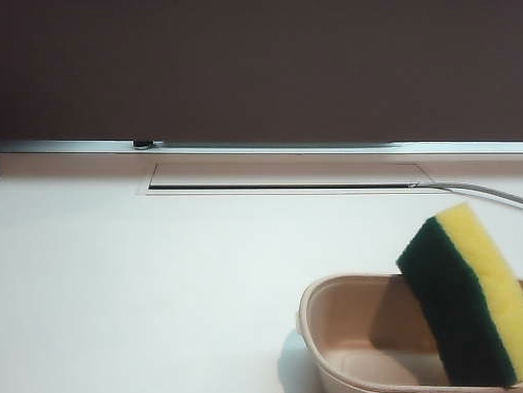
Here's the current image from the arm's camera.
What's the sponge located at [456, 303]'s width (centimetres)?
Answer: 6.3 centimetres or so.
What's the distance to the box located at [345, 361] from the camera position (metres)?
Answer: I'd estimate 0.330 metres.
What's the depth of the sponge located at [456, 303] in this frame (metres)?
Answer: Its depth is about 0.279 metres.
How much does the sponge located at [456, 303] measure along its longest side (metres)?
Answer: Looks like 0.103 metres.
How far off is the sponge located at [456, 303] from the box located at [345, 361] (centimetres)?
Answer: Best guess: 9.0 centimetres.
